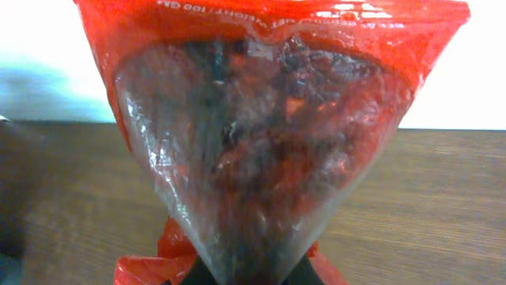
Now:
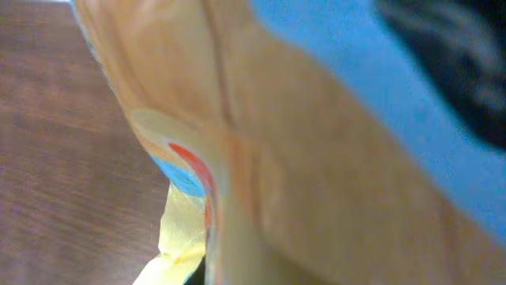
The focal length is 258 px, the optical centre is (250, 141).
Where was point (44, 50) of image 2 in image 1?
[120, 146]
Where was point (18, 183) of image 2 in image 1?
[102, 234]
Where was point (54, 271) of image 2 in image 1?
out of view
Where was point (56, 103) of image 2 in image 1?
[127, 180]
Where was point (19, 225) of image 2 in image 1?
[102, 262]
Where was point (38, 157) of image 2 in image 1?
[115, 216]
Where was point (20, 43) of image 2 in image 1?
[106, 142]
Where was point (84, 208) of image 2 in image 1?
[143, 249]
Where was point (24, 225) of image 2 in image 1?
[106, 262]
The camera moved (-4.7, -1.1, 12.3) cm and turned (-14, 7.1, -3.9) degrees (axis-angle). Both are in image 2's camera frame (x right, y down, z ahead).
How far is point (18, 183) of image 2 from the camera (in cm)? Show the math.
In image 1: (102, 234)
Lens distortion: small
Without the rotation = (102, 234) rotated by (14, -7.1, 3.9) degrees = (61, 161)
Parallax in x = 61 - 18 = 43 px
Pixels from centre = 61 - 250 = -189 px
Depth = (focal length × move right - pixels from centre × move ahead) / parallax = (258 × (-4.7) - (-189) × 12.3) / 43 = (-1212.6 - (-2324.7)) / 43 = 1112.1 / 43 = 25.9 cm
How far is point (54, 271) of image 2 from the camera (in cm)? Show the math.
In image 1: out of view, so can't triangulate
Depth by eye ≈ 22.0 cm
